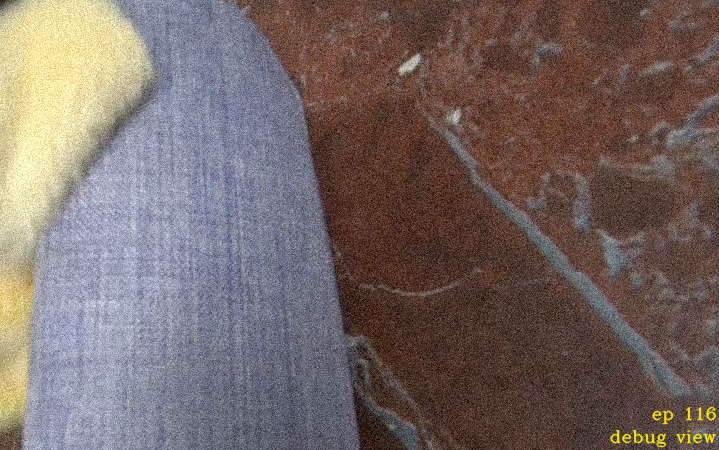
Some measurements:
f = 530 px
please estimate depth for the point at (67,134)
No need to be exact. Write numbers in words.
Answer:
Three inches
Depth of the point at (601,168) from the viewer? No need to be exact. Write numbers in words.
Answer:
Five inches
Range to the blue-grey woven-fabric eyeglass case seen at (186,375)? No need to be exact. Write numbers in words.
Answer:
Three inches
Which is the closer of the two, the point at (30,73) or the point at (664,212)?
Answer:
The point at (30,73)
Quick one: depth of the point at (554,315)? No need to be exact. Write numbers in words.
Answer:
Four inches
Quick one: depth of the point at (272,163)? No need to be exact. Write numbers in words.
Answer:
Four inches
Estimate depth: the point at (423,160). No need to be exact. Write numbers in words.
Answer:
Five inches
